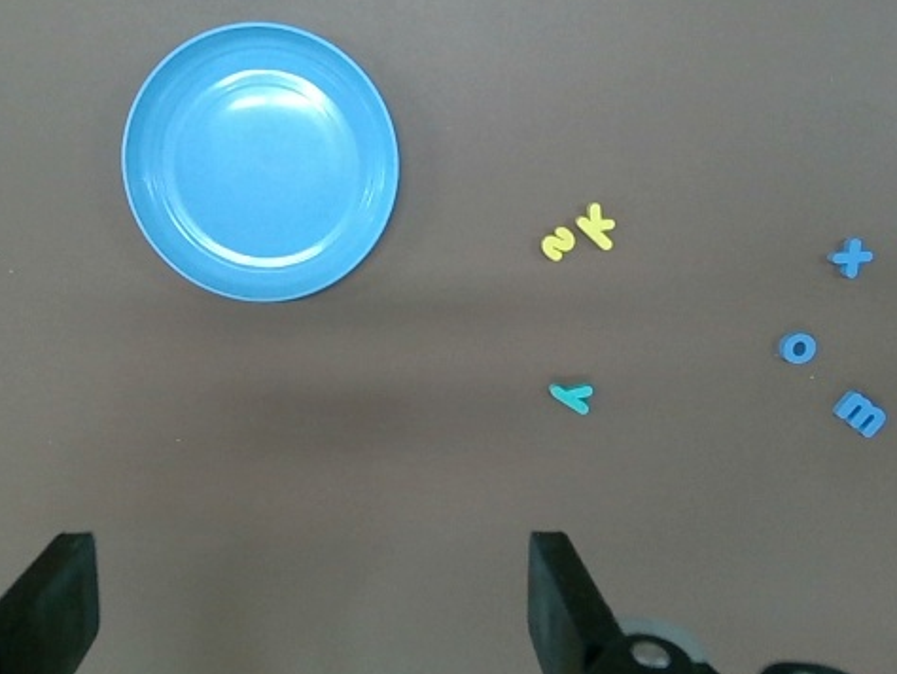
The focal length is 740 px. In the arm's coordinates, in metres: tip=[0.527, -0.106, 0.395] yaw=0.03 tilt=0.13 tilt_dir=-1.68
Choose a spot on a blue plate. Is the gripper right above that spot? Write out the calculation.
Blue plate: pixel (262, 148)
Spot straight below the gripper: (356, 244)
Gap right in the image ≈ -0.068 m
Gap up in the image ≈ 0.070 m
Image right, in the arm's axes = (cos(yaw), sin(yaw)) = (cos(0.03), sin(0.03)) = (1.000, 0.030)
Image up, in the arm's axes = (-sin(yaw), cos(yaw)) = (-0.030, 1.000)
Move = gap right × image right + gap up × image up = -0.068 × (1.000, 0.030) + 0.070 × (-0.030, 1.000) = (-0.070, 0.068) m
Target = tip + move = (0.527, -0.106) + (-0.070, 0.068) = (0.457, -0.038) m
Distance to move = √((-0.070)² + 0.068²) = 0.098 m
Lined up (within 0.02 m)? 0.098 ≥ 0.02, so no
